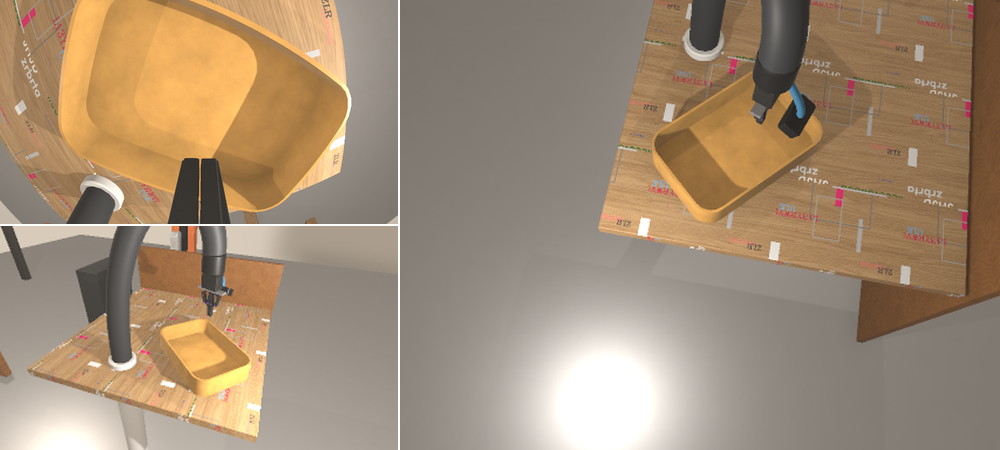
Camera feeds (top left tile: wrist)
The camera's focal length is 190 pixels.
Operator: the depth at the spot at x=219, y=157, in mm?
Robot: 269 millimeters
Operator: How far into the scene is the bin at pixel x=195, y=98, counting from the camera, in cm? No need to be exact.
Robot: 23 centimeters
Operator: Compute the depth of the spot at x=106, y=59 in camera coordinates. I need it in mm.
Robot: 210 millimeters
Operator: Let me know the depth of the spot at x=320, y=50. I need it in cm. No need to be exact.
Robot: 20 centimeters
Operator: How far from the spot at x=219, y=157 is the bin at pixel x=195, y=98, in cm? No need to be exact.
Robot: 10 centimeters
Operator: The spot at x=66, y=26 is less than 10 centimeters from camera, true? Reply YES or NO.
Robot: NO
